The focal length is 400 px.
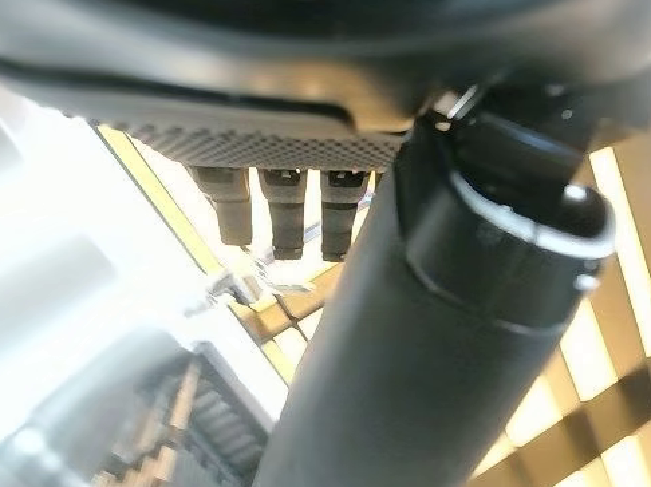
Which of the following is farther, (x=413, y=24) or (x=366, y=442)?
(x=366, y=442)

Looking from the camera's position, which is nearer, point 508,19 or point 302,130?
point 508,19

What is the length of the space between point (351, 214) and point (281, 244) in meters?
0.04

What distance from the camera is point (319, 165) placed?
8.8cm

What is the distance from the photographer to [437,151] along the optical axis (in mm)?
53

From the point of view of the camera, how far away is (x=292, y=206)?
0.16 m

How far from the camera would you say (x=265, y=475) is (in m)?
0.09

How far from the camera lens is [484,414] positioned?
60 millimetres

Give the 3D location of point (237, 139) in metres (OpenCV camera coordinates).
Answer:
(-0.015, -0.018, 0.074)

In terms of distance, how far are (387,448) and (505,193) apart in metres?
0.04

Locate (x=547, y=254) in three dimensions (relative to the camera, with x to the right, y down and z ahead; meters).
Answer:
(0.028, 0.001, 0.050)

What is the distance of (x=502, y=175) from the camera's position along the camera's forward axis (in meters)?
0.05

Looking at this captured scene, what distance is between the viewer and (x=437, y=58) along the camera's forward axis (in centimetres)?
4.7

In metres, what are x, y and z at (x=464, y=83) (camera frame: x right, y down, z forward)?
(0.017, -0.019, 0.051)

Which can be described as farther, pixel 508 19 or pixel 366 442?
pixel 366 442

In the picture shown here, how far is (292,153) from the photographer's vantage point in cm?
8.2

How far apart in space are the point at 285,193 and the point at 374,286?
0.296ft

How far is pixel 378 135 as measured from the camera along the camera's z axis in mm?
65

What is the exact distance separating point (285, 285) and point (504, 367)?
0.559 feet
